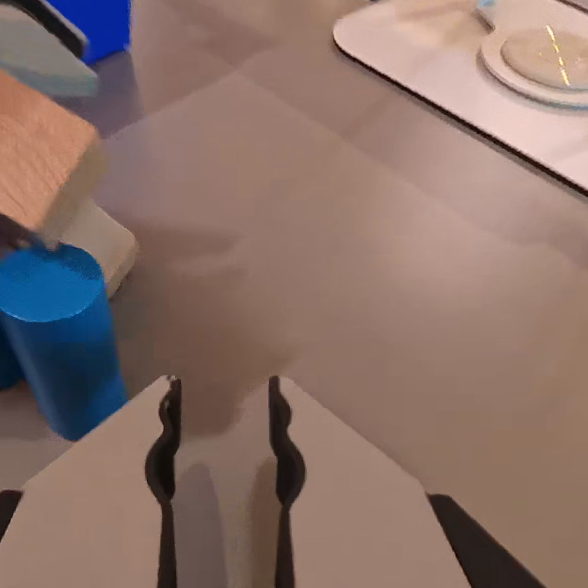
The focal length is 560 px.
What is the depth value of the wooden arch block located at <15, 156>, in meters? Number only.
0.140

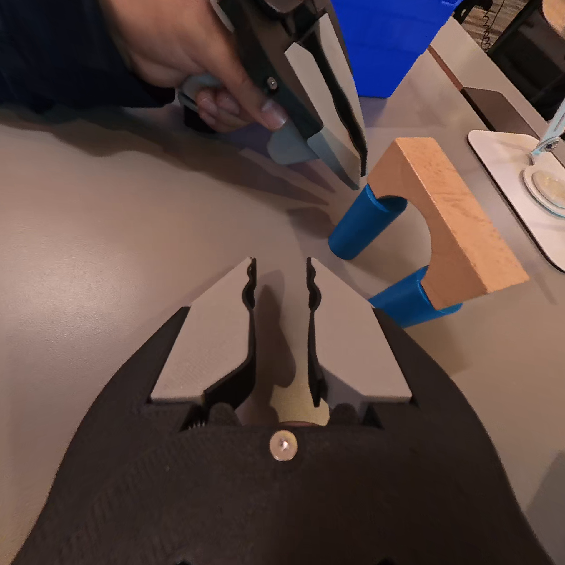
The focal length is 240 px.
What is the depth value of the blue bin located at <388, 46>, in meters? Number only.
0.254

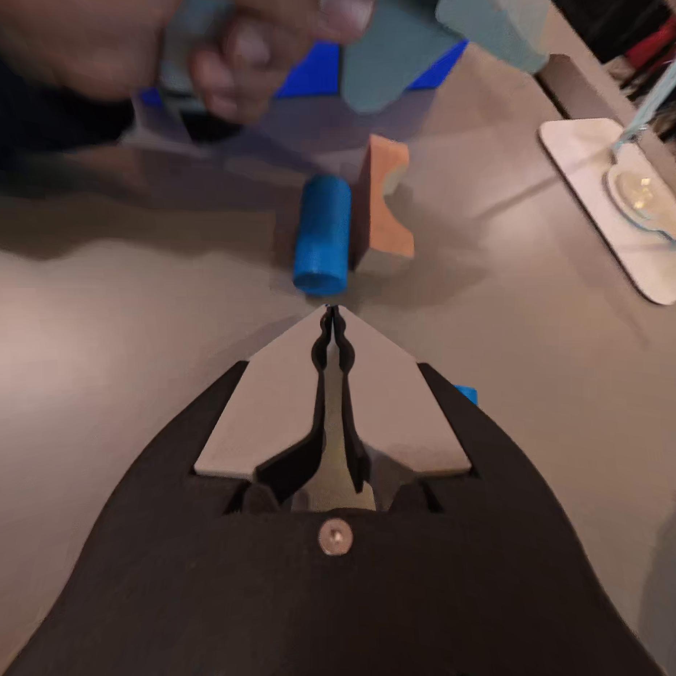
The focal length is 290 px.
What is the depth value of the grey tabletop located at <98, 364>, in meters? Number only.
0.136

